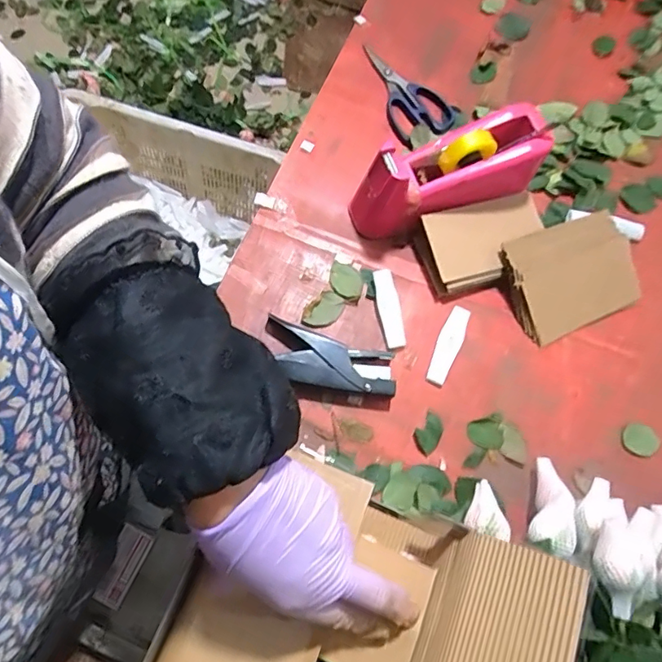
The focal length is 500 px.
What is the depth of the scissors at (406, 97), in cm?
65.4
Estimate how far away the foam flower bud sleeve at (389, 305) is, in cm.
55.9
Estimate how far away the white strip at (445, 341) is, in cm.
54.7
